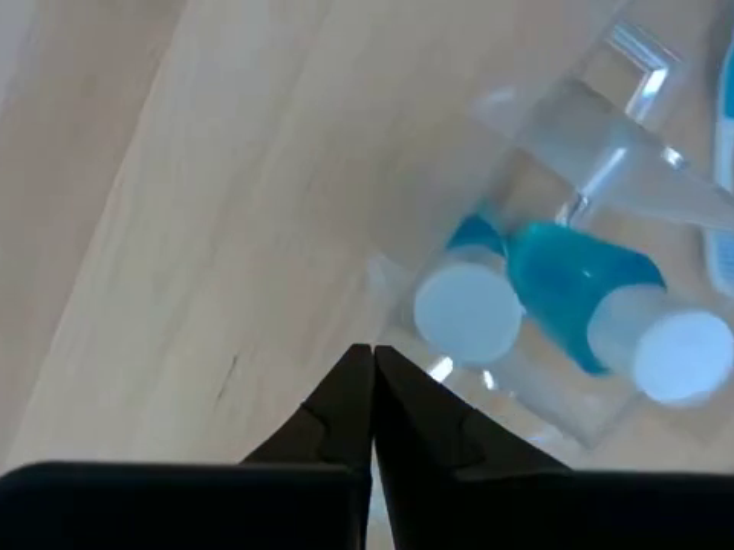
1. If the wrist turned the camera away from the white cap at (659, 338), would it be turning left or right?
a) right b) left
b) left
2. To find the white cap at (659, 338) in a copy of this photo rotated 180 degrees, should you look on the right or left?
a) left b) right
a) left
